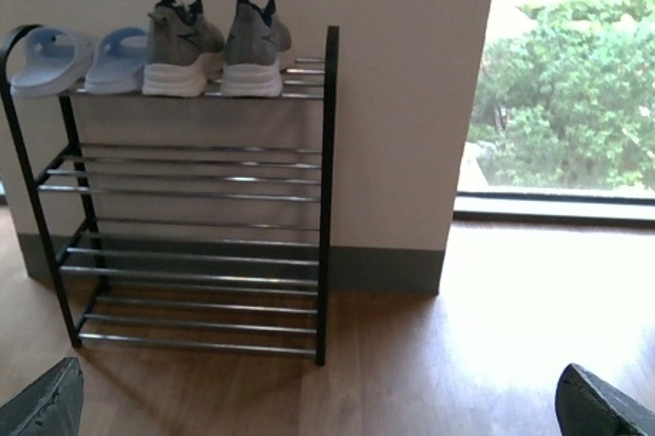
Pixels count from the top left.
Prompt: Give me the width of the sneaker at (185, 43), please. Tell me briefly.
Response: Close to 0.104 m.

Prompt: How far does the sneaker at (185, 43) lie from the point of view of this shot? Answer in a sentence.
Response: Its depth is about 0.788 m.

